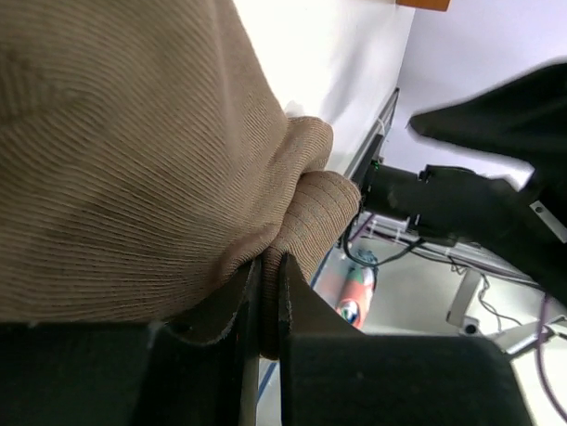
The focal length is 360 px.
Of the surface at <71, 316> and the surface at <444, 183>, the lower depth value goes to the surface at <71, 316>.
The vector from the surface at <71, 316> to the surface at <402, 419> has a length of 6.7 centimetres.
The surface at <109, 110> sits 6.3 centimetres from the camera.
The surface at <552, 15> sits 51.6 centimetres from the camera.
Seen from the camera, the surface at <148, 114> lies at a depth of 7.1 centimetres.
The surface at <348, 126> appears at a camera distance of 30.4 centimetres.
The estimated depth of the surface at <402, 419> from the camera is 2.9 centimetres.
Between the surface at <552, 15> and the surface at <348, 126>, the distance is 44.8 centimetres.
